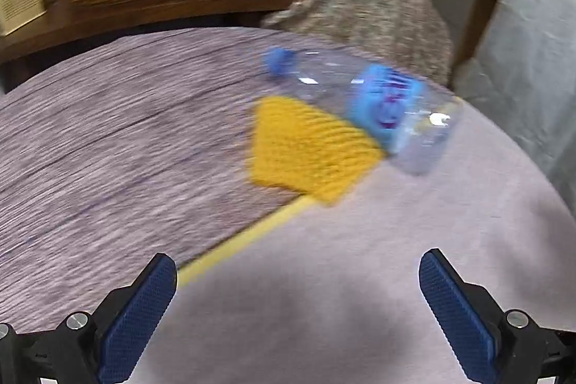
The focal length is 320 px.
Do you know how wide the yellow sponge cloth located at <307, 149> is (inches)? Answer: About 3.9 inches.
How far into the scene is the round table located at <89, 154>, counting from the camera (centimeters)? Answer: It's about 24.6 centimeters away.
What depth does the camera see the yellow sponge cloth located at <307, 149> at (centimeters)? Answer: Roughly 24.4 centimeters.
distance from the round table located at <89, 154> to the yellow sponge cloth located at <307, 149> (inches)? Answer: Around 7.8 inches.
